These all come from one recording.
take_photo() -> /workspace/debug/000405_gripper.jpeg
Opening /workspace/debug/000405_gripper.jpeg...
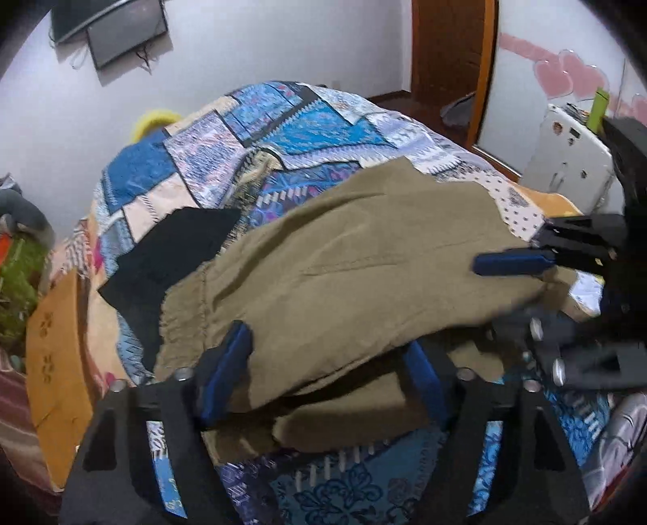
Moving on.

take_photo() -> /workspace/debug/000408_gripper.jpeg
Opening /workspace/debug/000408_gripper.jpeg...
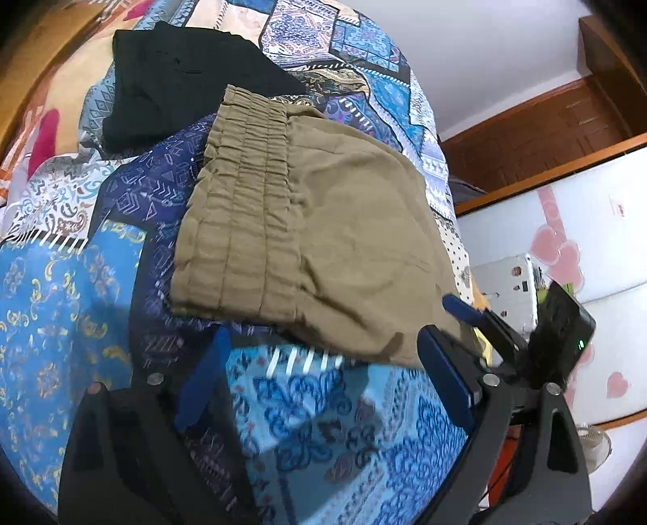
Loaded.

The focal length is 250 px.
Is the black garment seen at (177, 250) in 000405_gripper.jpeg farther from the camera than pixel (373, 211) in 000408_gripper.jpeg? Yes
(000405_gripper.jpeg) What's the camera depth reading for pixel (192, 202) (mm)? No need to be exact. 470 mm
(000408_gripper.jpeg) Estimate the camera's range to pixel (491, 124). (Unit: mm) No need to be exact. 1641 mm
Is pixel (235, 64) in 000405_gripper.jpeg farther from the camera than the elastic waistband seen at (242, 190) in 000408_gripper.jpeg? Yes
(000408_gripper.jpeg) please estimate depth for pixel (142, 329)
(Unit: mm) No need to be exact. 94 mm
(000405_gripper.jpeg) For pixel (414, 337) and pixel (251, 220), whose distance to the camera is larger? Pixel (251, 220)
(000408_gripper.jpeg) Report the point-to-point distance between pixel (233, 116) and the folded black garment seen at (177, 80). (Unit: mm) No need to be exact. 190 mm
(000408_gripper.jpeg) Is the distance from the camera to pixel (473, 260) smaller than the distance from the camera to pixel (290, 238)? No
